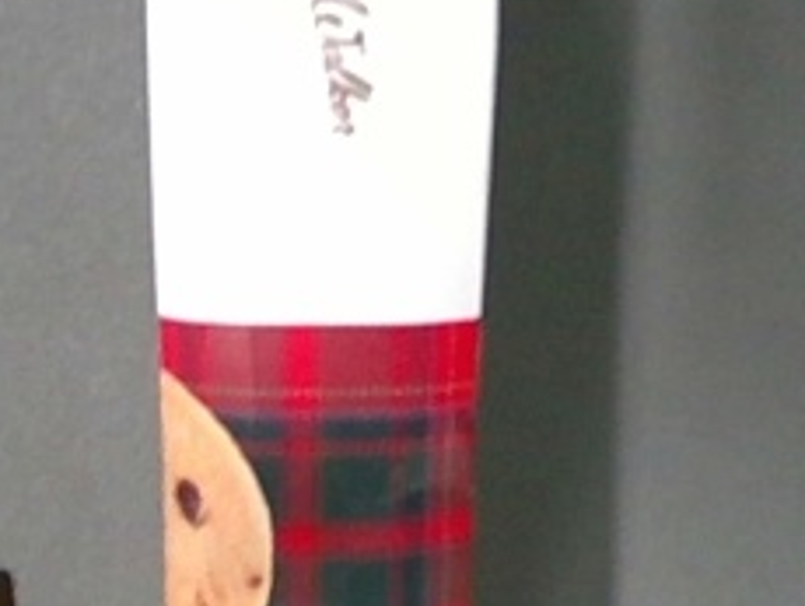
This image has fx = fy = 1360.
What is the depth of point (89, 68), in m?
0.232
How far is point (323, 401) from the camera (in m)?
0.149
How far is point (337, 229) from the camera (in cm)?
14.7
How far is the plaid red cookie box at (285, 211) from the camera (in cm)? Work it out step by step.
True span ≈ 3.7 cm
Opposite edges: (152, 211), (484, 211)
Apparent span = 484 - 152 = 332 px
Depth = focal length × true span / apparent span = 1360 × 3.7 / 332 = 15.2 cm
